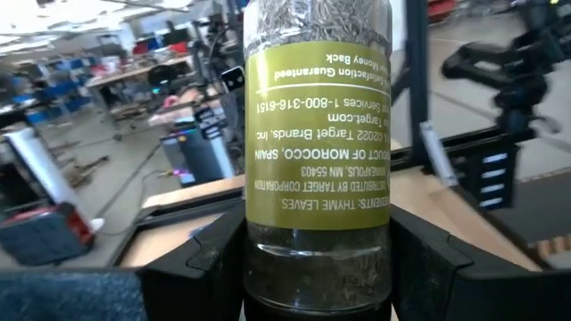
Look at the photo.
quick q: pixel [484, 200] under 300 millimetres from the cam?

No

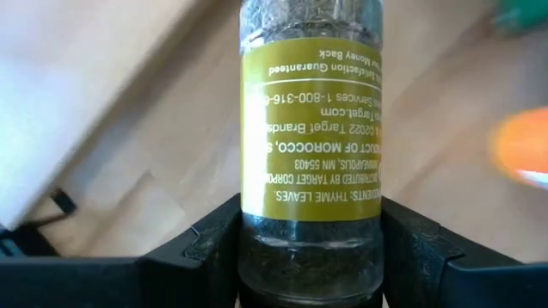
quick q: pixel [389, 206] under 200 millimetres from the cam?

Yes

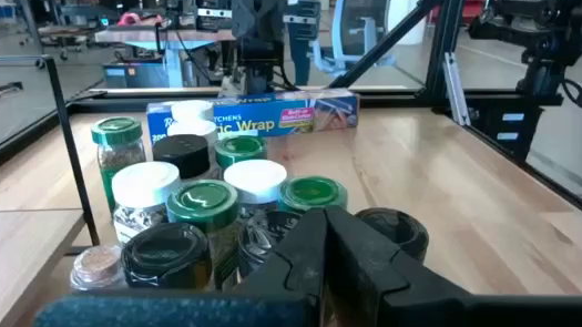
quick q: pixel [1, 46] under 2000 millimetres from the cam?

No

